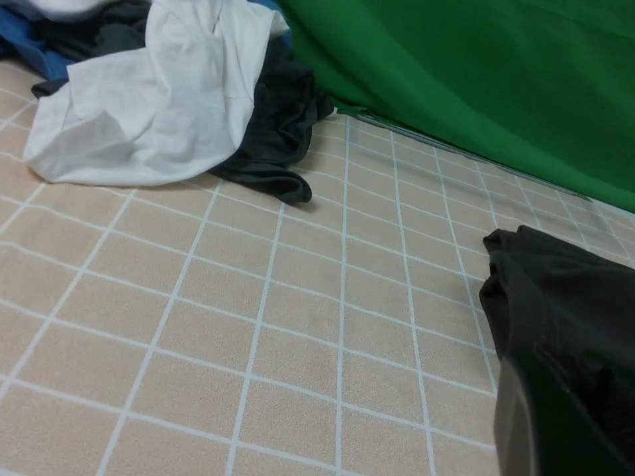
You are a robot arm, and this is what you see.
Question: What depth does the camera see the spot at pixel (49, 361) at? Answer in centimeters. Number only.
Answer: 26.0

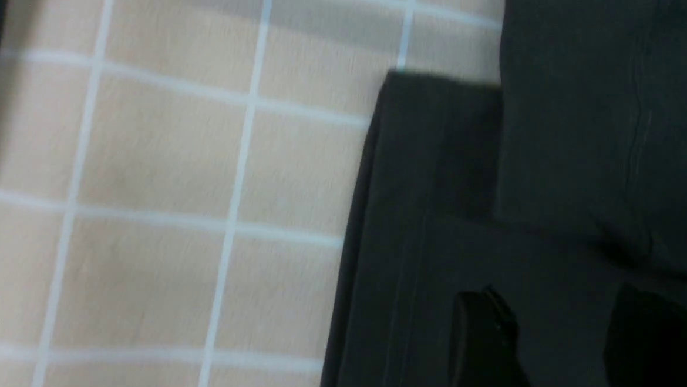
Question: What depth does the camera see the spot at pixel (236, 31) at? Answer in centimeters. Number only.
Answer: 16.8

